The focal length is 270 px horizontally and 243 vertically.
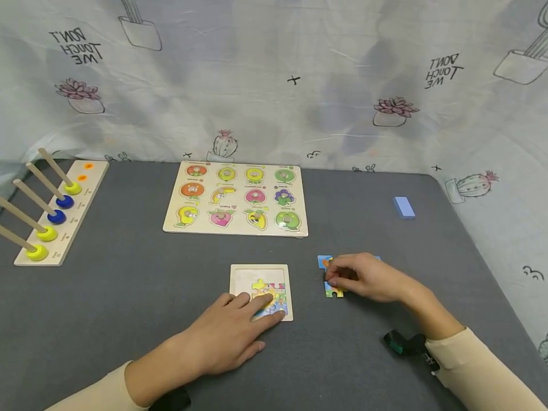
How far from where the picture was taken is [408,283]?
0.413 metres

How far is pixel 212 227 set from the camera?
0.544m

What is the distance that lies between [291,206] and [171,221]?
0.860ft

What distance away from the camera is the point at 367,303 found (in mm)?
491

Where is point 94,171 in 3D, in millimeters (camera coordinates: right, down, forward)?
(-421, -88, 601)

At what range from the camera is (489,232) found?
23.23 inches

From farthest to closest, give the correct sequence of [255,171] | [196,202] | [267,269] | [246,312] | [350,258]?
[255,171], [196,202], [267,269], [350,258], [246,312]

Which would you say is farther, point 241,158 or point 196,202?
point 241,158

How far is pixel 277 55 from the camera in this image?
451mm

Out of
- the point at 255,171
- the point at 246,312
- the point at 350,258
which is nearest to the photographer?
the point at 246,312

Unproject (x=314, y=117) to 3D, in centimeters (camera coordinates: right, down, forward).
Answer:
(8.5, -20.6, 57.2)

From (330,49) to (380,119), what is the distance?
20.8cm

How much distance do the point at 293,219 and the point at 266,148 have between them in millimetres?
208

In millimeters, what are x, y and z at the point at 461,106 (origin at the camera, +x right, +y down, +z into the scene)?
(366, -213, 541)

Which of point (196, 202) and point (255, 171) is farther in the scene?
point (255, 171)

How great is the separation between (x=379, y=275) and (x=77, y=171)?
673mm

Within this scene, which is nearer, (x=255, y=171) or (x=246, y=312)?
(x=246, y=312)

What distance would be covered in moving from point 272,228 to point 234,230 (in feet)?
0.260

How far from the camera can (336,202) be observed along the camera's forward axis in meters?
0.629

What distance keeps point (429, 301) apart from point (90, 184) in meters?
0.692

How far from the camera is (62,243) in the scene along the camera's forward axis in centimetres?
48.2

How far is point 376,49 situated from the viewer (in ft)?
1.496

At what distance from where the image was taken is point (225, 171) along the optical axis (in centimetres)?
65.1
